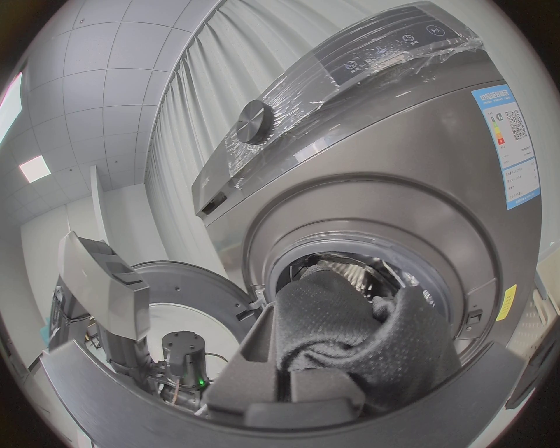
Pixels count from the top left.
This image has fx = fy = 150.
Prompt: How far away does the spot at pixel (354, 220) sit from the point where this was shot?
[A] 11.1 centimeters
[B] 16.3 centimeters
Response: [B]

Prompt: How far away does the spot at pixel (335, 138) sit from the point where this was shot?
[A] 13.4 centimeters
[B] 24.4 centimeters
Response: [A]

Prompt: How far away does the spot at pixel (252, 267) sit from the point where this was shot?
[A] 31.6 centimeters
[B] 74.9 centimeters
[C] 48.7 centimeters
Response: [A]

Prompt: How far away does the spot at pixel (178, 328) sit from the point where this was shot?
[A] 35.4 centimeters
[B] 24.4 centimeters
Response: [B]

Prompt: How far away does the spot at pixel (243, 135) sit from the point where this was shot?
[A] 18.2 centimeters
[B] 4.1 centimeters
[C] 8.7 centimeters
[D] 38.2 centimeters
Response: [A]

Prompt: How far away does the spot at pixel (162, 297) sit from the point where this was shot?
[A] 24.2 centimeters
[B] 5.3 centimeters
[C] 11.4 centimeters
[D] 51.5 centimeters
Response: [A]

